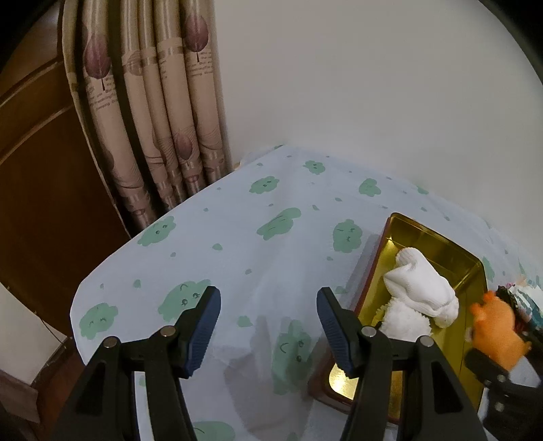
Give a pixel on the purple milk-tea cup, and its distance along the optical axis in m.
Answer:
I can't find the purple milk-tea cup in this picture.
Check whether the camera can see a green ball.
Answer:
No
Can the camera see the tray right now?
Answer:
Yes
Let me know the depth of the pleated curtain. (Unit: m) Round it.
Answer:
0.46 metres
